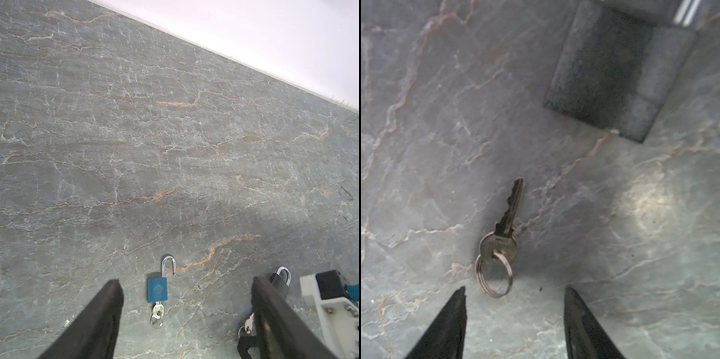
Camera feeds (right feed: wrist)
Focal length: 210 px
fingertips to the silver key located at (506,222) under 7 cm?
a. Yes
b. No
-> a. Yes
